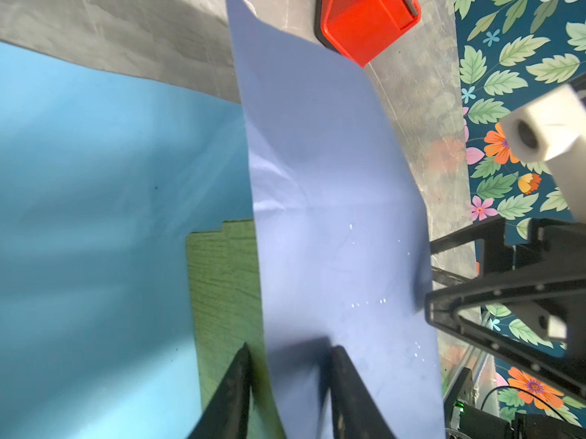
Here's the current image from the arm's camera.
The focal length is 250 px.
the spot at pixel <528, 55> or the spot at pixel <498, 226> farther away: the spot at pixel <528, 55>
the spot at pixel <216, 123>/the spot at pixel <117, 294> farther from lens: the spot at pixel <216, 123>
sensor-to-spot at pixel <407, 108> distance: 0.315 m
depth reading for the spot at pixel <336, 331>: 0.090 m
